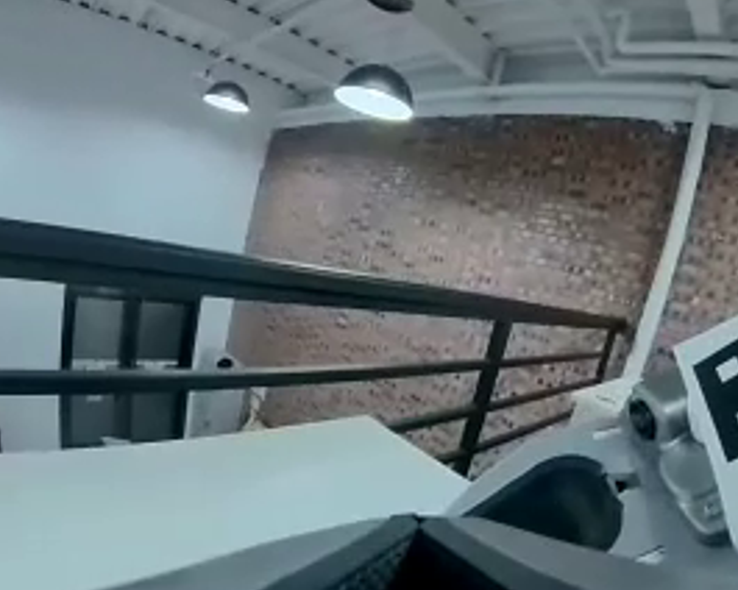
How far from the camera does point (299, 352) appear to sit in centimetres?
548.2

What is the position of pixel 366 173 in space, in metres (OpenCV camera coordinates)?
(-0.047, -1.460, 4.986)

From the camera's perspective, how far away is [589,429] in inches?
6.93

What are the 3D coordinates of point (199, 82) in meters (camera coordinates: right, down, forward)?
(-2.386, -2.936, 5.401)

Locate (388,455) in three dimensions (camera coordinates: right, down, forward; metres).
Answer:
(0.030, 0.272, 0.684)

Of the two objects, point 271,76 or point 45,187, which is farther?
point 271,76

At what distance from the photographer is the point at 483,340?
3.605 m

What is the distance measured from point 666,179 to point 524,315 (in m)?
2.097

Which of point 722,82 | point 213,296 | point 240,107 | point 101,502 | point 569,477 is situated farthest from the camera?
point 240,107

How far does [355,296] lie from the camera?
1009mm

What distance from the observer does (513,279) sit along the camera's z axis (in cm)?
354.1

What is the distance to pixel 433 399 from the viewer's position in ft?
13.117

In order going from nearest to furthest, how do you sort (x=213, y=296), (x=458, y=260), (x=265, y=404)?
(x=213, y=296), (x=458, y=260), (x=265, y=404)

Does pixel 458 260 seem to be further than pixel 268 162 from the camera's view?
No

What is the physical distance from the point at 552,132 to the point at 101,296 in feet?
18.409

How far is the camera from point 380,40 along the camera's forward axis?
4216 mm

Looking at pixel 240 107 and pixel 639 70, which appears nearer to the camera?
pixel 639 70

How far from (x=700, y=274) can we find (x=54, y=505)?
3317mm

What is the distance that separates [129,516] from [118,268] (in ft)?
1.326

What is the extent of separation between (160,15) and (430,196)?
154.71 inches

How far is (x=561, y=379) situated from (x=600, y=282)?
0.842m

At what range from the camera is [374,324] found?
454.5cm

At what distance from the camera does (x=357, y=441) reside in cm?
70.5
